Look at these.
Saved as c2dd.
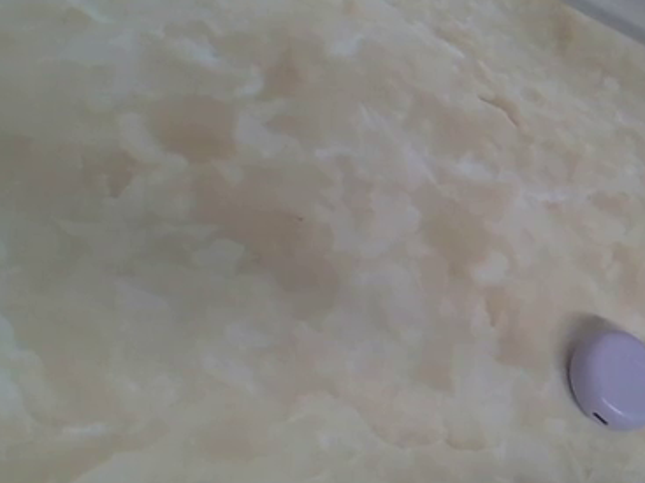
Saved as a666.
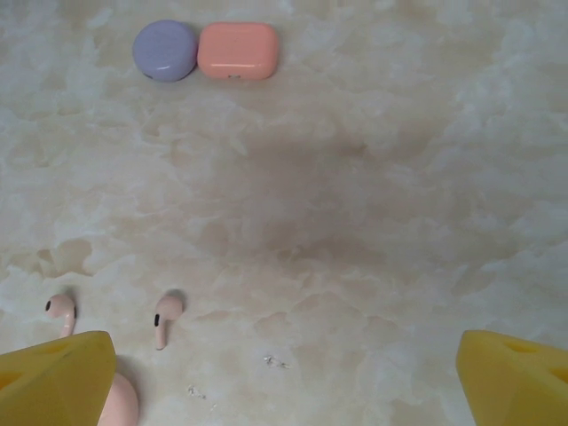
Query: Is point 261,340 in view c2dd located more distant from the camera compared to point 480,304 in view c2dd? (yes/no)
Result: no
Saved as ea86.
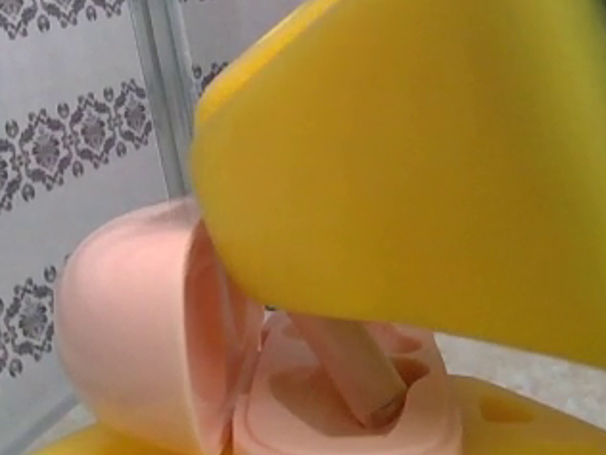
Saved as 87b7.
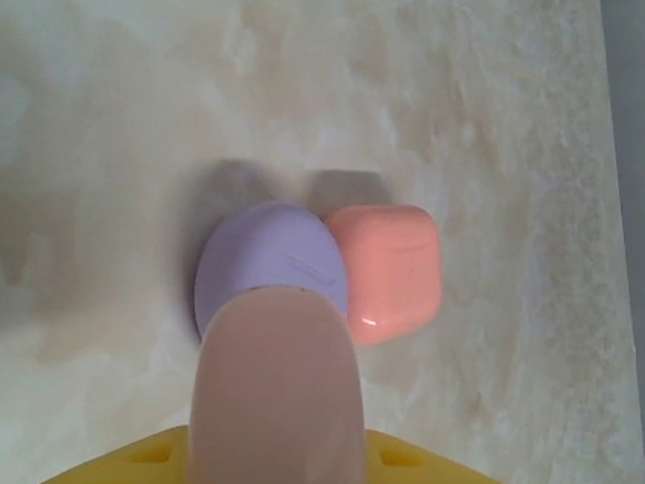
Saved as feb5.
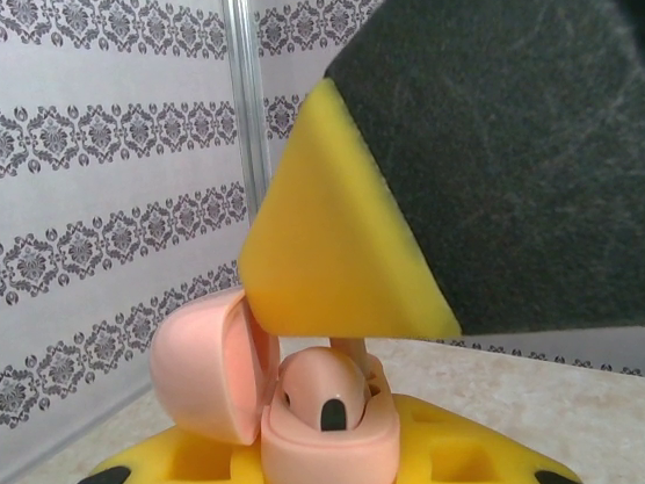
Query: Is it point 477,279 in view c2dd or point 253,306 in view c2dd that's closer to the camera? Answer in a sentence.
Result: In the comparison between point 477,279 in view c2dd and point 253,306 in view c2dd, the closer to the camera is point 253,306 in view c2dd.
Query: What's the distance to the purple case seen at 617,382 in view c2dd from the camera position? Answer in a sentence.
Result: The camera's distance to the purple case seen at 617,382 in view c2dd comes out to 311 mm.
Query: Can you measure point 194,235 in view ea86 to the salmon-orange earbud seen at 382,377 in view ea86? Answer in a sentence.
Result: Measured in 3D, the distance from point 194,235 in view ea86 to the salmon-orange earbud seen at 382,377 in view ea86 is 22 mm.
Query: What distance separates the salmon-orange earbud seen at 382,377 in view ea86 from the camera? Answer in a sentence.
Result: The estimated depth of the salmon-orange earbud seen at 382,377 in view ea86 from the camera is 74 mm.
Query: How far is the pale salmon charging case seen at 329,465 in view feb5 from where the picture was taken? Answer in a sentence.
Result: From where the picture was taken, the pale salmon charging case seen at 329,465 in view feb5 is about 57 mm away.
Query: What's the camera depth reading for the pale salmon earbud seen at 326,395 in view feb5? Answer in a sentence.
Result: Measured from the camera, the pale salmon earbud seen at 326,395 in view feb5 is 62 mm away.
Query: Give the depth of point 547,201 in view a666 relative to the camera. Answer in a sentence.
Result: The estimated depth of point 547,201 in view a666 from the camera is 231 mm.
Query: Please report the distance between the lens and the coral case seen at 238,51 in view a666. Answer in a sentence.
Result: Relative to the camera, the coral case seen at 238,51 in view a666 sits at a depth of 252 mm.
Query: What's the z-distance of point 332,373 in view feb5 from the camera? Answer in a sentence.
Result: Point 332,373 in view feb5 lies at roughly 64 mm from the camera.
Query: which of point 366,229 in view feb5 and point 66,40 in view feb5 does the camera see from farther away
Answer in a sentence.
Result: Of point 366,229 in view feb5 and point 66,40 in view feb5, the more distant from the viewpoint is point 66,40 in view feb5.
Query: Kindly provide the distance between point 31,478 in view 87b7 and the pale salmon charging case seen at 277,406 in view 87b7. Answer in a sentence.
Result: As the crow flies, point 31,478 in view 87b7 to the pale salmon charging case seen at 277,406 in view 87b7 is 79 mm.
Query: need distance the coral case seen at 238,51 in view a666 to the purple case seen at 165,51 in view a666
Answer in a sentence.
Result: Between the coral case seen at 238,51 in view a666 and the purple case seen at 165,51 in view a666, the distance is 55 mm.
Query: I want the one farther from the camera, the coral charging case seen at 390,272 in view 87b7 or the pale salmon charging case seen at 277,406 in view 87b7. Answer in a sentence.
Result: Of the coral charging case seen at 390,272 in view 87b7 and the pale salmon charging case seen at 277,406 in view 87b7, the one sitting further away is the coral charging case.
